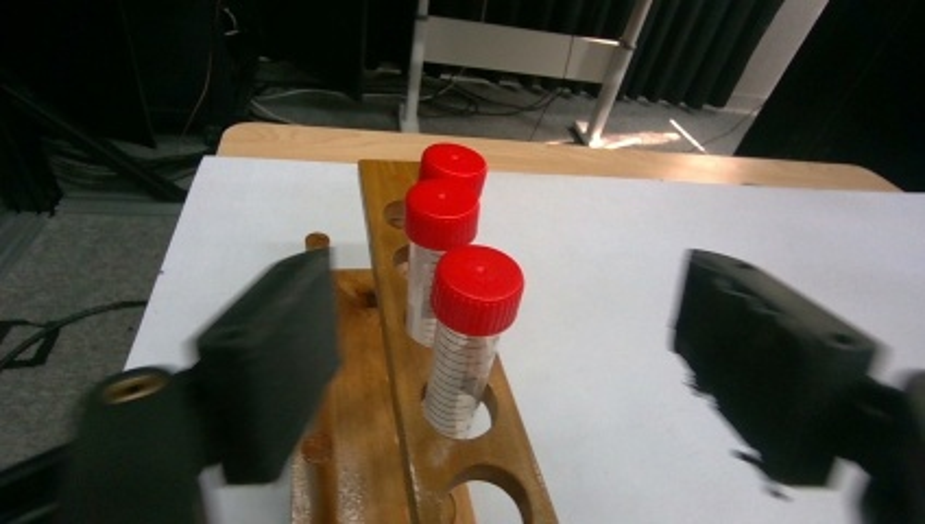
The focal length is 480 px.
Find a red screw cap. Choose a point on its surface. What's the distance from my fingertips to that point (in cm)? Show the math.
Where the fingertips would meet: pixel (502, 294), depth ≈ 11.4 cm
Red screw cap: pixel (450, 160), depth ≈ 14.5 cm
Forward = object depth − fingertip depth = 14.5 − 11.4 = 3.1 cm
Right of the fingertips ≈ -1.3 cm
Down from the fingertips ≈ -3.9 cm
Straight-line distance = √(forward² + right² + down²) = √(3.1² + (-1.3)² + (-3.9)²) = 5.1 cm
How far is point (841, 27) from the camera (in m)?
1.218
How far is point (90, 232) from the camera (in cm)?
110.8
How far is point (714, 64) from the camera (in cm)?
227.8
